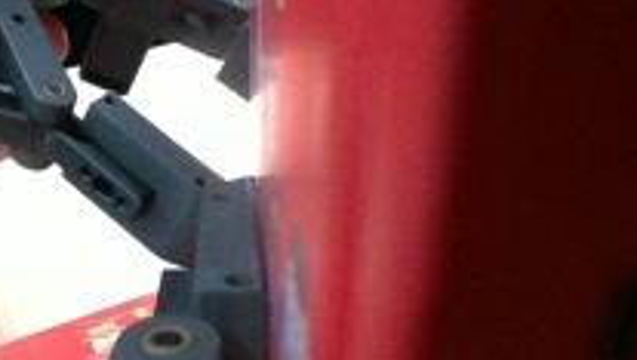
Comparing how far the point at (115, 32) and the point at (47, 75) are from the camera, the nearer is the point at (47, 75).
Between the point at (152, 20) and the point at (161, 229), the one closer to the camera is the point at (161, 229).
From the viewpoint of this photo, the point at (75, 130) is 14.2 centimetres away.
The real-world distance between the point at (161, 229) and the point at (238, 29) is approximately 7.9 centimetres.
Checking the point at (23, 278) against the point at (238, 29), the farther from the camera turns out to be the point at (23, 278).
